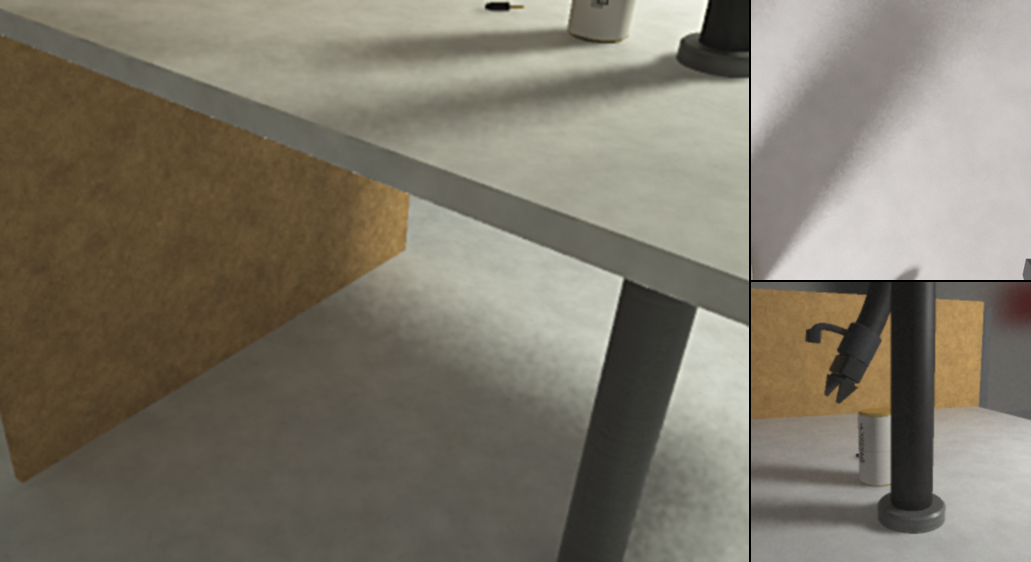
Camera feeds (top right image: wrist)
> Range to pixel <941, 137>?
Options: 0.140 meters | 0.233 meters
0.233 meters
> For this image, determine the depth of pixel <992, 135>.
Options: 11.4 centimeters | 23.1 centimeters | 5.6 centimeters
23.1 centimeters
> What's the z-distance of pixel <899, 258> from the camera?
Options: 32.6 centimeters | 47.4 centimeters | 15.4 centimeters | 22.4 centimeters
22.4 centimeters
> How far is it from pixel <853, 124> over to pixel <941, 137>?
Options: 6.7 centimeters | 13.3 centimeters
6.7 centimeters
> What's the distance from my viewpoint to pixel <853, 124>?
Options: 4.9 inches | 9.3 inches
9.3 inches
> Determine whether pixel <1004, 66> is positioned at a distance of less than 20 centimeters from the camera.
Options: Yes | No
No
